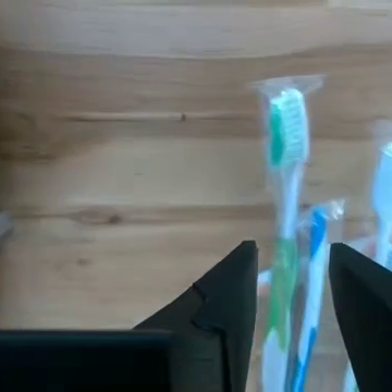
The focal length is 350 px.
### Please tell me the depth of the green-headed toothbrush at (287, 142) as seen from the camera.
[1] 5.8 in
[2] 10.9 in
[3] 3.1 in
[1] 5.8 in

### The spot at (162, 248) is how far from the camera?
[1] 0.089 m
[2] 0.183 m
[2] 0.183 m

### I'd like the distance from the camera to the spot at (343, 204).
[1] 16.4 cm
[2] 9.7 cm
[1] 16.4 cm

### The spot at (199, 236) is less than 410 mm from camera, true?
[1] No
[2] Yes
[2] Yes

